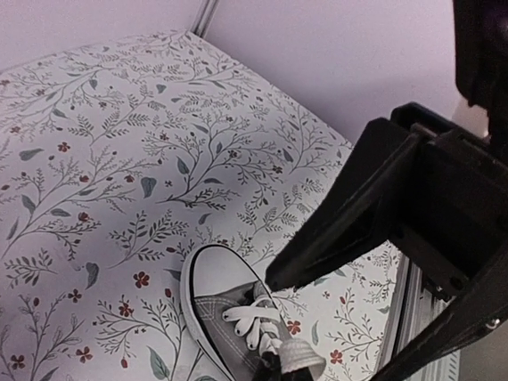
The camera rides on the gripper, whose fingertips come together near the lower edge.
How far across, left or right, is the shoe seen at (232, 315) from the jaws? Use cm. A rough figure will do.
left by 4
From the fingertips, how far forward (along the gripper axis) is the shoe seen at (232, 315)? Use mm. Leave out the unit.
115
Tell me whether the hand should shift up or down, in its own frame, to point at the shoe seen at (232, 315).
down
